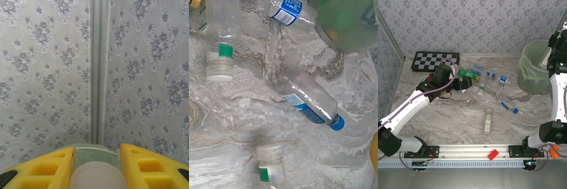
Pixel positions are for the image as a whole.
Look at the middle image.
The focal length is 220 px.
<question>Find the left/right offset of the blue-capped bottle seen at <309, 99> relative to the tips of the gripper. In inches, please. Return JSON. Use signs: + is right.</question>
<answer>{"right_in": 4}</answer>
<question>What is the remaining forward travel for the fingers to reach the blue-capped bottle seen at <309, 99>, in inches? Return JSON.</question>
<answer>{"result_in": 10}</answer>
